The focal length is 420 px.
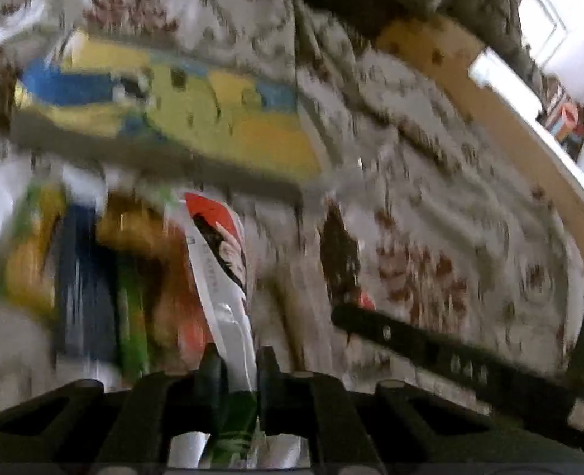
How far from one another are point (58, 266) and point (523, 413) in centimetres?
27.6

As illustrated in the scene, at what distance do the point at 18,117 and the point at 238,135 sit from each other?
10.14 inches

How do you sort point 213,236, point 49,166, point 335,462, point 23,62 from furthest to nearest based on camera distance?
point 23,62, point 49,166, point 213,236, point 335,462

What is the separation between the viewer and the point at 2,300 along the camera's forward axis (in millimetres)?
201

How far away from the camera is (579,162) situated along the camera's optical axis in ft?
7.90

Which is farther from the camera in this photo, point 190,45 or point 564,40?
point 564,40

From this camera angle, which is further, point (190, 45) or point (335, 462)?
point (190, 45)

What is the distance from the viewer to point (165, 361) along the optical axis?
25.1 centimetres

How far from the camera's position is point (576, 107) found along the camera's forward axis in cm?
226.6

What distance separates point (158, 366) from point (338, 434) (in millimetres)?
202

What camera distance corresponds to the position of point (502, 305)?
488 millimetres

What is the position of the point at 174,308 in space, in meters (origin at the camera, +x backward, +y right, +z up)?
(-0.275, -0.081, -0.049)

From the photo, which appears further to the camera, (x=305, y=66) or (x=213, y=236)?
(x=305, y=66)

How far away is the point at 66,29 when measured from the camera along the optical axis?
1.401ft

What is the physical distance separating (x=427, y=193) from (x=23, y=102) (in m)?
0.49

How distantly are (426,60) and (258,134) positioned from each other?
46.3cm

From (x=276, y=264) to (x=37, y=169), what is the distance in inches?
8.99

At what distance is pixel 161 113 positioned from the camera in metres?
0.44

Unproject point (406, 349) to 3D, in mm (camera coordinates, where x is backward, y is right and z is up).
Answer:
(-198, 58, -55)

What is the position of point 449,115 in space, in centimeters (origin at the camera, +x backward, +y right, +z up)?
(-67.3, 28.2, 21.3)

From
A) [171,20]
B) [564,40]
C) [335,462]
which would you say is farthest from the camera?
[564,40]

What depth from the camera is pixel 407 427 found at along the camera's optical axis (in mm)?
74

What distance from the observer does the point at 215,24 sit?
0.63m
